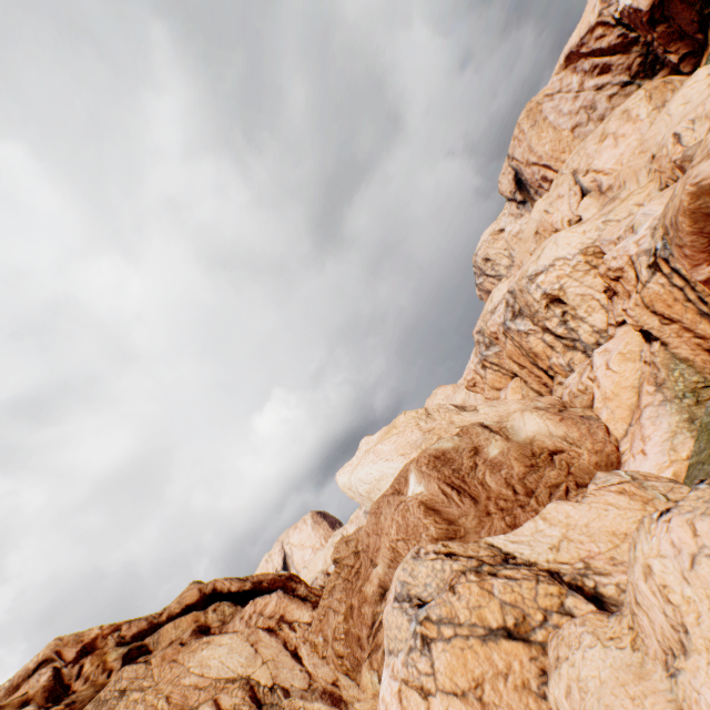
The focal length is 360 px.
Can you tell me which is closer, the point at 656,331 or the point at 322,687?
the point at 322,687

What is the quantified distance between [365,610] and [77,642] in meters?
20.5

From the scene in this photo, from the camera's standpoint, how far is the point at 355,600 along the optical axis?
22281 mm

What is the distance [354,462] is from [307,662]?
2162 centimetres

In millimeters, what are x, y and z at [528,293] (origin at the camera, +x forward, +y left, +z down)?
(42500, -20785, -7371)

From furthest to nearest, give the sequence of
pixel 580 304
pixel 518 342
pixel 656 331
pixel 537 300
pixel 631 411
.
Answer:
pixel 518 342 > pixel 537 300 > pixel 580 304 > pixel 631 411 > pixel 656 331

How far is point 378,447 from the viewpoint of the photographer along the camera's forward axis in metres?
37.4

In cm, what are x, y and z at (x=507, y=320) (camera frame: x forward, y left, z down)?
(4769, -2049, -469)

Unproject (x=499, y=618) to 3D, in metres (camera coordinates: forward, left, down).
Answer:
(15.62, -6.37, 11.59)

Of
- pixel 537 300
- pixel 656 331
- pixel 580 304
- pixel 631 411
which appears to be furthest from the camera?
pixel 537 300

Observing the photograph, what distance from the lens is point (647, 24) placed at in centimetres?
4750

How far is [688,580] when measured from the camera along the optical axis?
9.49 metres

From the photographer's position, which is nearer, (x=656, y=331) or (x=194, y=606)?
(x=656, y=331)

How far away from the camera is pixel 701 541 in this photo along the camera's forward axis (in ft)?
30.9

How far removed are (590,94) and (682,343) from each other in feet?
241

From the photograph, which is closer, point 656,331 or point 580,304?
point 656,331

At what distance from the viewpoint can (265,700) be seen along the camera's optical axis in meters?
19.2

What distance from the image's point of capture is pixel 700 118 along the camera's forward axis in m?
27.5

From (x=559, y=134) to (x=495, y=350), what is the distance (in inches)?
2142

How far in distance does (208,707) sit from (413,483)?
16.0 metres

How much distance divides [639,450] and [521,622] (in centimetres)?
1488

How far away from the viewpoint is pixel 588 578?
16891 millimetres

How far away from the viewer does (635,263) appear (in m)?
22.8
